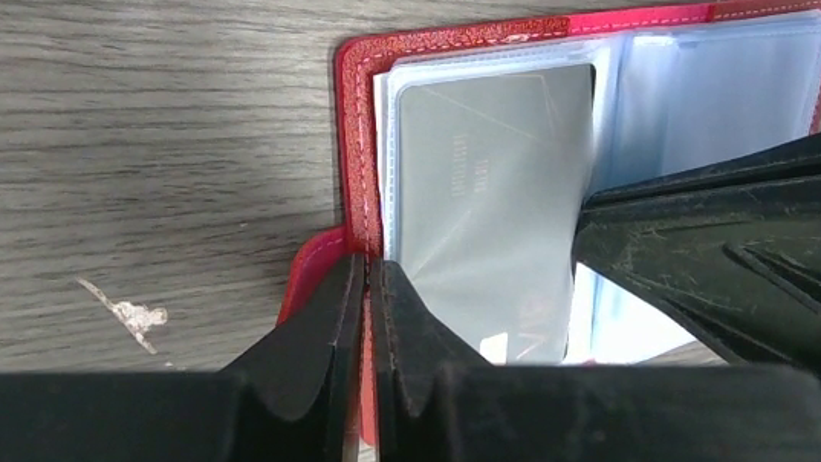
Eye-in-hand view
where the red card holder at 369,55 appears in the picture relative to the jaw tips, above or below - Above
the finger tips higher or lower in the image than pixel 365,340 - Higher
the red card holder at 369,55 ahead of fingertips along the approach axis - 2.6 centimeters
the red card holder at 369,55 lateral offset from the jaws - Right by 0.2 centimeters
